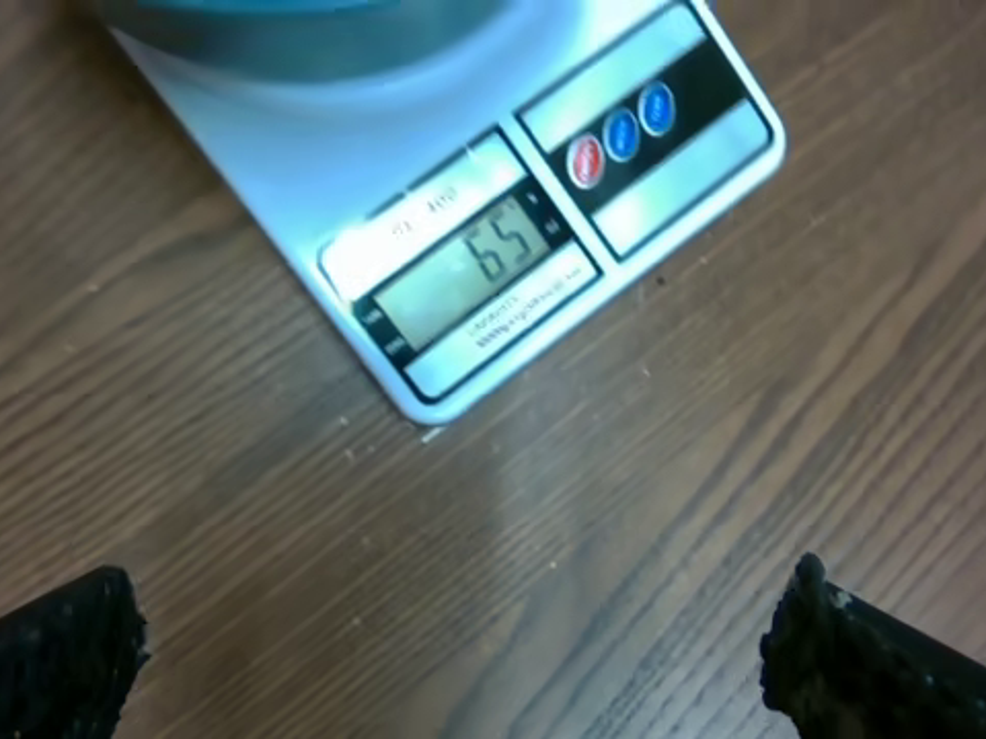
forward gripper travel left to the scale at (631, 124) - 6 inches.
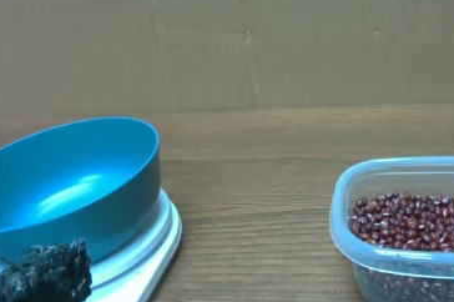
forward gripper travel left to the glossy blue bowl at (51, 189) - 10 inches.
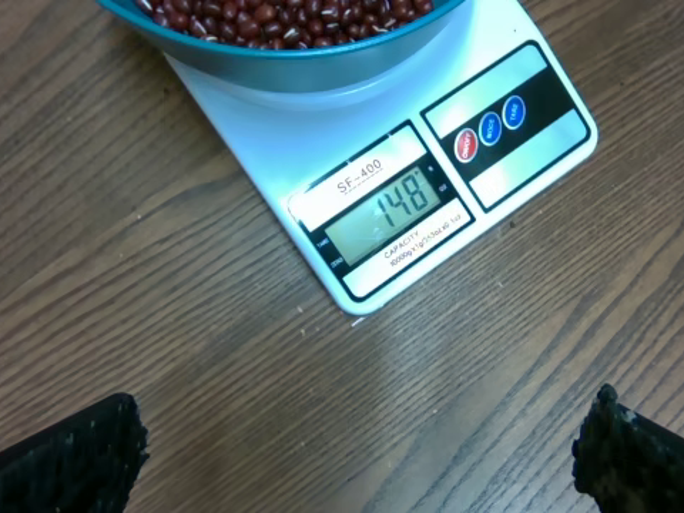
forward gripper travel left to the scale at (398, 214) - 5 inches.
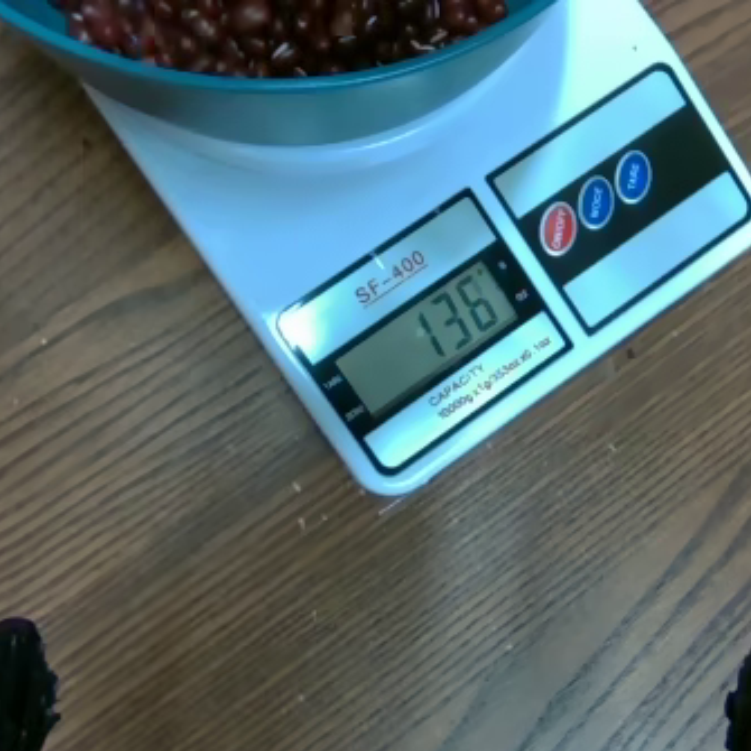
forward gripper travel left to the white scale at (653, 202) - 6 inches.
